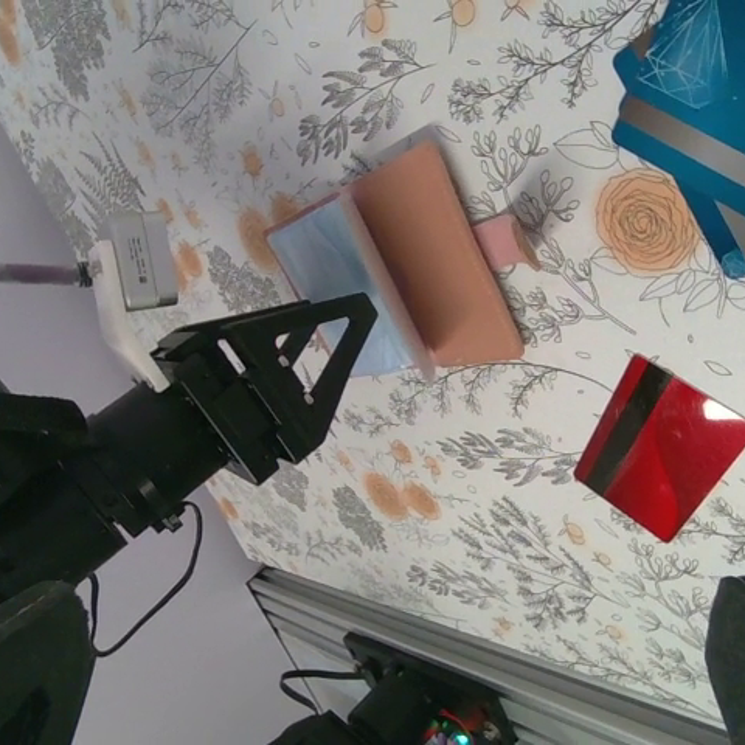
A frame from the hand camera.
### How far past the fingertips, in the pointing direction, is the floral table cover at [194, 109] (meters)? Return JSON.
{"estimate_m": 0.360}

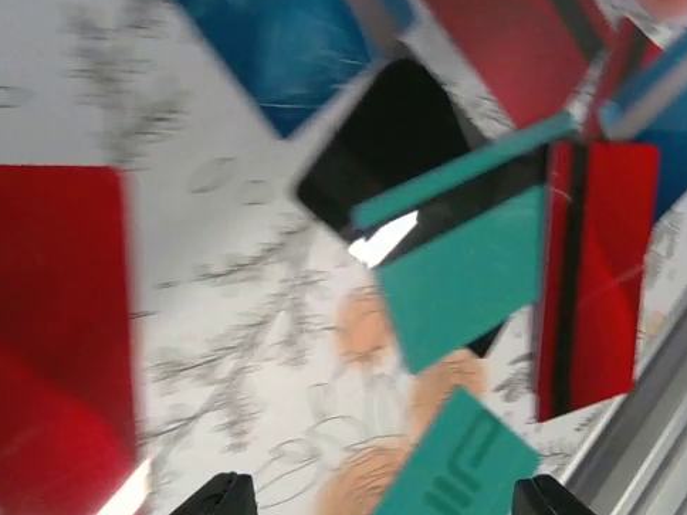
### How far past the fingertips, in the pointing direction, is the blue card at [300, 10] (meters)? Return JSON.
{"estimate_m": 0.091}

